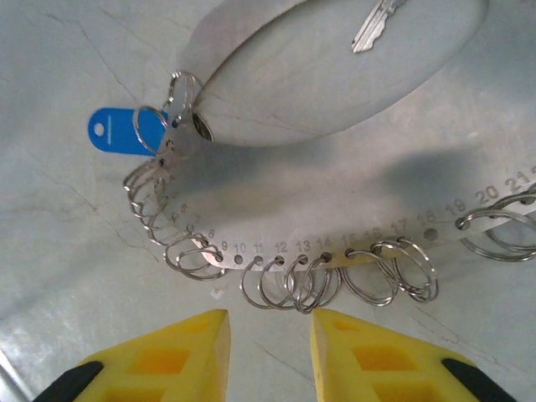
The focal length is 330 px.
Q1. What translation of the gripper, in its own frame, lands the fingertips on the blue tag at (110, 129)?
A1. left: 0.078 m / up: 0.033 m / forward: 0.094 m

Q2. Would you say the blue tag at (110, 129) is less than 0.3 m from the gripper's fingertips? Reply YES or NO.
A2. YES

